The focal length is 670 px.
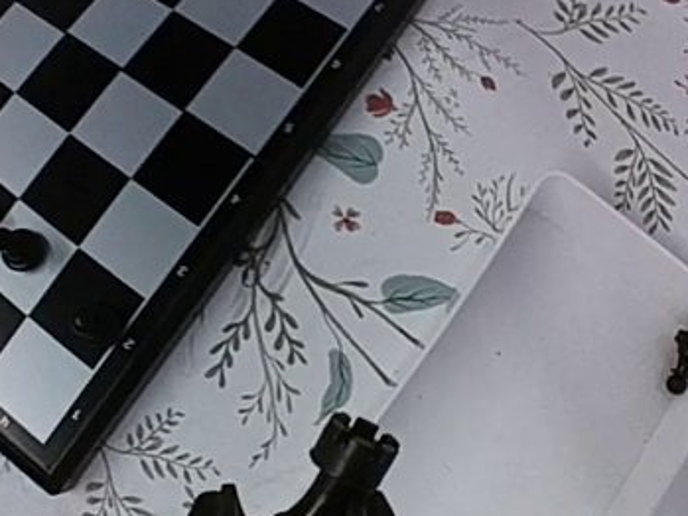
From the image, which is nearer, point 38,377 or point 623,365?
point 38,377

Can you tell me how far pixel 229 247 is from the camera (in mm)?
232

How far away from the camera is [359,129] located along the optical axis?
26.0 centimetres

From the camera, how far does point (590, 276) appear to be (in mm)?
251

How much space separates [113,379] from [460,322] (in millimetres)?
125

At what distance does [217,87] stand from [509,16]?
0.430 feet

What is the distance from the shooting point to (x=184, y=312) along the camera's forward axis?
0.743ft

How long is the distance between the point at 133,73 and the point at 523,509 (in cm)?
22.0

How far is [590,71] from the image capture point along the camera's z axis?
271mm

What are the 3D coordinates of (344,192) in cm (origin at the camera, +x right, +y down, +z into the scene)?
(0.0, -2.5, 25.4)

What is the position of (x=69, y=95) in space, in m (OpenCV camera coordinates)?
(-0.105, -0.061, 0.237)

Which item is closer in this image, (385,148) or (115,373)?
(115,373)

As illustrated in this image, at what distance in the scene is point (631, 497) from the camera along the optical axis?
225 mm

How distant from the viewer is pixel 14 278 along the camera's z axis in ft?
0.732

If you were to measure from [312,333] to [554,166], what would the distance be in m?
0.117

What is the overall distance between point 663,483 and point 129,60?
0.252m

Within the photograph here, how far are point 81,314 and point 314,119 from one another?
10.9 centimetres

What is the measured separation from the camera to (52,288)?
22.3 cm

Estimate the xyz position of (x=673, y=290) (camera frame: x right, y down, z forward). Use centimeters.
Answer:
(12.4, 1.5, 23.4)

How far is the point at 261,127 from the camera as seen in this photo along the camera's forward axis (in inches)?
9.45

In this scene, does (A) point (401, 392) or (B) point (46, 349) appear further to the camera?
(A) point (401, 392)
